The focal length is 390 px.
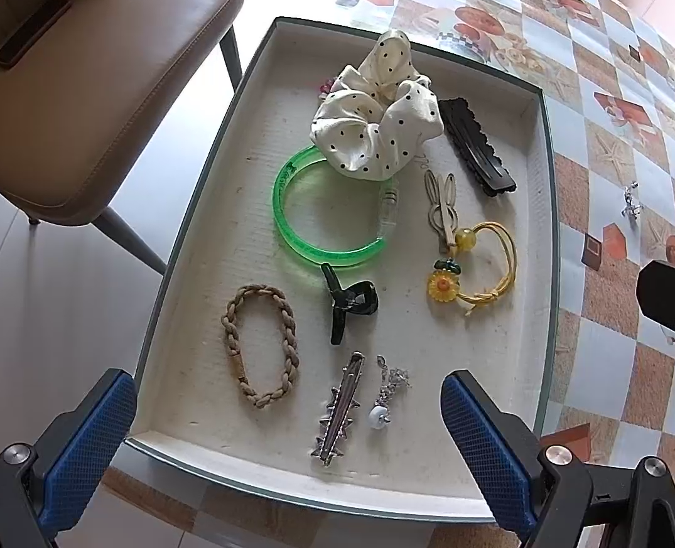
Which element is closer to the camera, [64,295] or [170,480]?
[170,480]

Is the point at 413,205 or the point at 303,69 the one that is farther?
the point at 303,69

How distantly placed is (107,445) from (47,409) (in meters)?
0.887

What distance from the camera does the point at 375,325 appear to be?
0.215 meters

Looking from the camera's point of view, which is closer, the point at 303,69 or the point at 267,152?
the point at 267,152

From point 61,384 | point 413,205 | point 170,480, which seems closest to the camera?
point 170,480

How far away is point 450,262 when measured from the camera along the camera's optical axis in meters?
0.220

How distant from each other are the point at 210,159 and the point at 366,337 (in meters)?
0.131

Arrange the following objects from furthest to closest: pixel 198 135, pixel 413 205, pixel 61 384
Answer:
pixel 198 135 → pixel 61 384 → pixel 413 205

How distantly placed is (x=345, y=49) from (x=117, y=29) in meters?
0.412

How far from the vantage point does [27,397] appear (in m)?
0.670

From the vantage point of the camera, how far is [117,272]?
2.525 ft

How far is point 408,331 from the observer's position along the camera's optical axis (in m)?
0.216

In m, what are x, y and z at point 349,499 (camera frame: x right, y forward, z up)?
(0.009, 0.174, -0.115)

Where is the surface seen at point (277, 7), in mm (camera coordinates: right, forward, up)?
(-171, 1042, 874)

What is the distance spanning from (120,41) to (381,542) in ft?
2.053

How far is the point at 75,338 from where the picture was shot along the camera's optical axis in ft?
2.372

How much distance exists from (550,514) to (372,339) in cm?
15.8

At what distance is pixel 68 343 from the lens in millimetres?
718

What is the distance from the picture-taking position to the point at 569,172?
0.878ft

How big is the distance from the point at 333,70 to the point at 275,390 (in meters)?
0.224

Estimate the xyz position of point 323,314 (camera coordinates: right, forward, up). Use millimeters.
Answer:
(-7, 213, -22)

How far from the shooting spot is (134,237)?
55.0 centimetres
